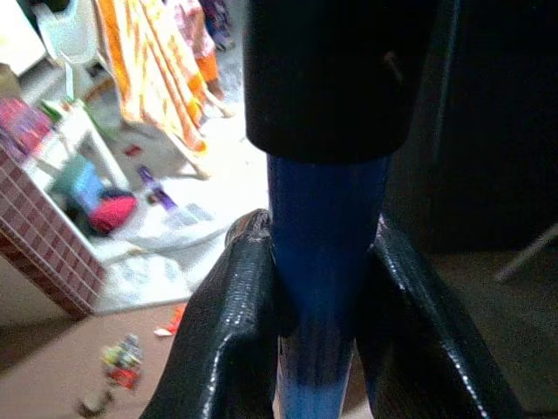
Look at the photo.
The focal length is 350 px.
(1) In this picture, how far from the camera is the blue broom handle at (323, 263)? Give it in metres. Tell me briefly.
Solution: The depth is 0.064 metres.
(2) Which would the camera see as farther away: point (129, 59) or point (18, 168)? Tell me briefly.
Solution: Point (129, 59) is the farther one.
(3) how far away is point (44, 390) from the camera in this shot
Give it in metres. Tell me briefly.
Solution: It's 0.912 metres away.
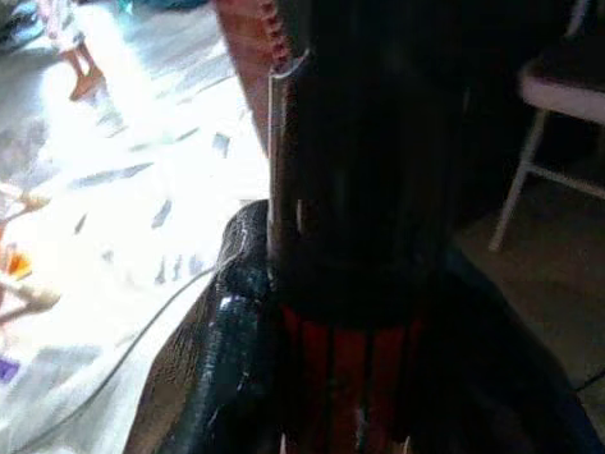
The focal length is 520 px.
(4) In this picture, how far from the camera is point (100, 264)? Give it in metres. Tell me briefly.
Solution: The depth is 1.390 metres.
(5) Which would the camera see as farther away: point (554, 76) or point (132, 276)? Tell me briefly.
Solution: Point (132, 276) is the farther one.
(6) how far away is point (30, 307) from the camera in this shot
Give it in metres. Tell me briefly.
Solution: It's 1.326 metres away.
